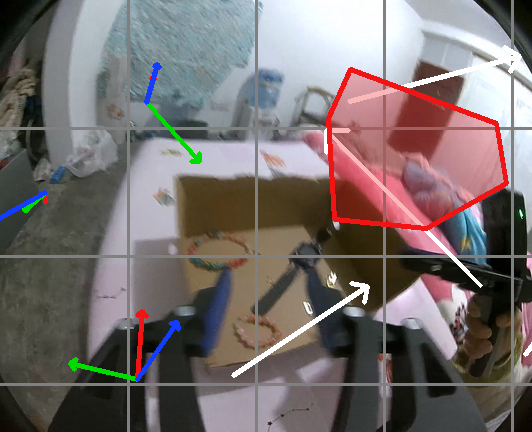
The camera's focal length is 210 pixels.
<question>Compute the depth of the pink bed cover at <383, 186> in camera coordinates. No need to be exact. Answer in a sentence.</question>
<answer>It's roughly 58cm from the lens.</answer>
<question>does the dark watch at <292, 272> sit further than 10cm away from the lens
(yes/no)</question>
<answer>Yes</answer>
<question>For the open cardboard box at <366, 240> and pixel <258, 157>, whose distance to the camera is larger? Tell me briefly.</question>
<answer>pixel <258, 157></answer>
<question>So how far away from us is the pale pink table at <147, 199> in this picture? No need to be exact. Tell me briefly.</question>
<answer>33cm or so.</answer>
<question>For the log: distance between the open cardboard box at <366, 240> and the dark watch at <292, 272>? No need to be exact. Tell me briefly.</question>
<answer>Close to 14cm.</answer>
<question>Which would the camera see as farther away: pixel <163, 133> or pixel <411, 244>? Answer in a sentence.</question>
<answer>Pixel <163, 133> is the more distant one.</answer>
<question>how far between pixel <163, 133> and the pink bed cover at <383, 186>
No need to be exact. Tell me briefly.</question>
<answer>168cm or so.</answer>
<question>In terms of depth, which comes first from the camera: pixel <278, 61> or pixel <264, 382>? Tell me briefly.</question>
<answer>Pixel <264, 382>, I think.</answer>
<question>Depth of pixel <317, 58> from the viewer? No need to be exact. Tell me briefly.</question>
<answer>Looks like 148cm.</answer>
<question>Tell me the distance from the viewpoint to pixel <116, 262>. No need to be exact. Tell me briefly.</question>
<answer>Depth: 23cm.</answer>
